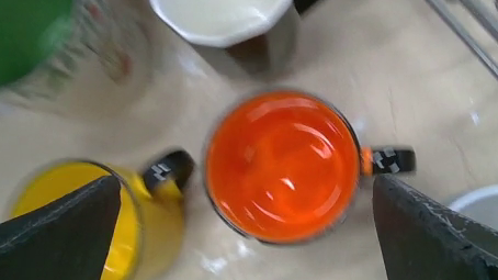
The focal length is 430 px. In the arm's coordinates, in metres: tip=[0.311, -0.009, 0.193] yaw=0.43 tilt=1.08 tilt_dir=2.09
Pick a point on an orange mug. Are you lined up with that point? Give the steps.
Orange mug: at (286, 161)
Where the gripper would land if lowered straight down: (293, 203)
Error right in the picture ≈ -0.005 m
Error up in the picture ≈ 0.031 m
Picture right, in the arm's axes = (cos(yaw), sin(yaw)) = (cos(0.43), sin(0.43)) = (0.909, 0.417)
Picture up, in the arm's axes = (-sin(yaw), cos(yaw)) = (-0.417, 0.909)
Move = error right * picture right + error up * picture up = -0.005 * (0.909, 0.417) + 0.031 * (-0.417, 0.909) = (-0.017, 0.026) m
Target = tip + move = (0.311, -0.009) + (-0.017, 0.026) = (0.294, 0.017) m
Length of the move = sqrt((-0.017)^2 + 0.026^2) = 0.031 m
Lined up (within 0.02 m)? 0.031 >= 0.02, so no
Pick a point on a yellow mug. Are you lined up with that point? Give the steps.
Yellow mug: at (147, 238)
Where the gripper would land if lowered straight down: (293, 203)
Error right in the picture ≈ -0.078 m
Error up in the picture ≈ -0.021 m
Picture right, in the arm's axes = (cos(yaw), sin(yaw)) = (cos(0.43), sin(0.43)) = (0.909, 0.417)
Picture up, in the arm's axes = (-sin(yaw), cos(yaw)) = (-0.417, 0.909)
Move = error right * picture right + error up * picture up = -0.078 * (0.909, 0.417) + (-0.021) * (-0.417, 0.909) = (-0.062, -0.052) m
Target = tip + move = (0.311, -0.009) + (-0.062, -0.052) = (0.249, -0.061) m
Length of the move = sqrt((-0.062)^2 + (-0.052)^2) = 0.081 m
Lined up (within 0.02 m)? 0.081 >= 0.02, so no
